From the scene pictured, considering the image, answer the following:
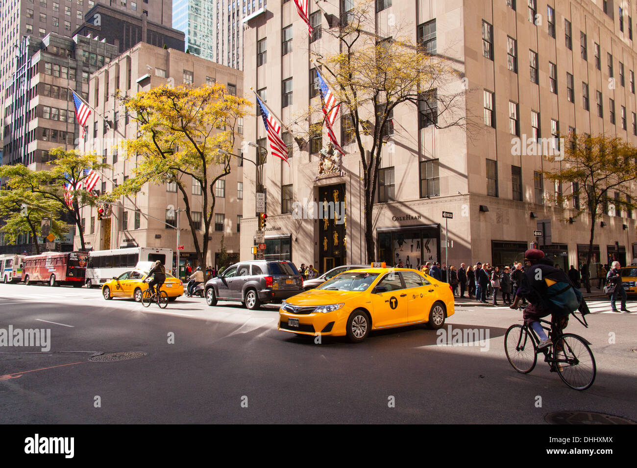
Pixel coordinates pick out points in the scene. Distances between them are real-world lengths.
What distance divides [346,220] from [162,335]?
19.6m

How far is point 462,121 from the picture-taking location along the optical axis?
959 inches

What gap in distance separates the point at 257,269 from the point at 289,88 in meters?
20.9

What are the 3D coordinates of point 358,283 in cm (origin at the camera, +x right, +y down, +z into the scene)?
(91, 112, 1031)

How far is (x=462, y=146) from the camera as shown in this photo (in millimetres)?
24094

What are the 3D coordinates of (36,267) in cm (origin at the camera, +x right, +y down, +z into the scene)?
(-2705, 318, 4356)

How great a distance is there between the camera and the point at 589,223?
34.4m

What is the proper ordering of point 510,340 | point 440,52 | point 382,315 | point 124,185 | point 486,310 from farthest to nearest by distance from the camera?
point 124,185 → point 440,52 → point 486,310 → point 382,315 → point 510,340

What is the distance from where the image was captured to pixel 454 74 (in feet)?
79.8

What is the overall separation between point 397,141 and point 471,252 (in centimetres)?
805

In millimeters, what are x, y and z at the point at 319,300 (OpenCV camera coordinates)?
(16, 1407, 9609)

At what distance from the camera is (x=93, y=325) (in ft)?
41.5

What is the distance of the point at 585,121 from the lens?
3509cm

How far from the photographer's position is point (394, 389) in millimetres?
5949

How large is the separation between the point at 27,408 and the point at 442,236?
2161 centimetres

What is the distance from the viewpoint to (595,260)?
3403cm

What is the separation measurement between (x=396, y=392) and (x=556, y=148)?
3042 centimetres

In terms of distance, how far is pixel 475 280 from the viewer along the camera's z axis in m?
21.4

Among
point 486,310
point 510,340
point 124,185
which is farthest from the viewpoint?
point 124,185

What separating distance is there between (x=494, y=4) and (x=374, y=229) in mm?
15005

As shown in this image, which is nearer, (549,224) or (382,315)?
(382,315)

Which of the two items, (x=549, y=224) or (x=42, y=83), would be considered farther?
(x=42, y=83)
